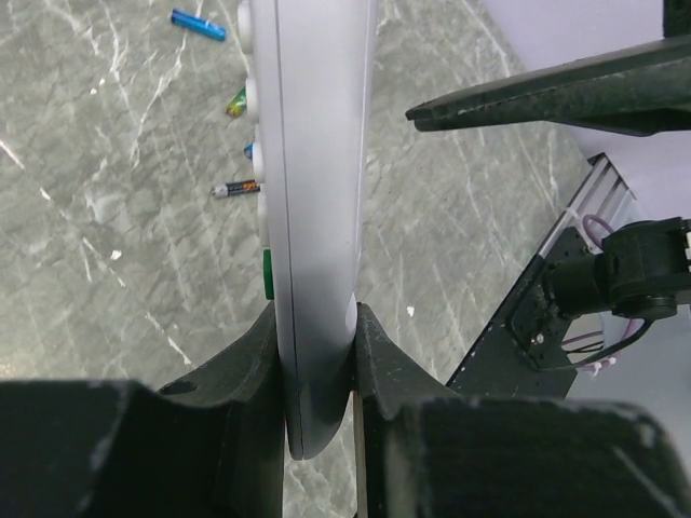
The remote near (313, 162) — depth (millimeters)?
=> About 71 millimeters.
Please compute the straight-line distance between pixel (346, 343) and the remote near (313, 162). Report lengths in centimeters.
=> About 4.8 centimeters.
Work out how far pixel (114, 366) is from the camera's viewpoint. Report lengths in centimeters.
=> About 26.4 centimeters.
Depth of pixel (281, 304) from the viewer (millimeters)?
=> About 88 millimeters.
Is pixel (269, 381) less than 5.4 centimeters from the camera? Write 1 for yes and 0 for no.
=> 0
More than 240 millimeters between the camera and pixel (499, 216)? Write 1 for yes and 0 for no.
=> 1
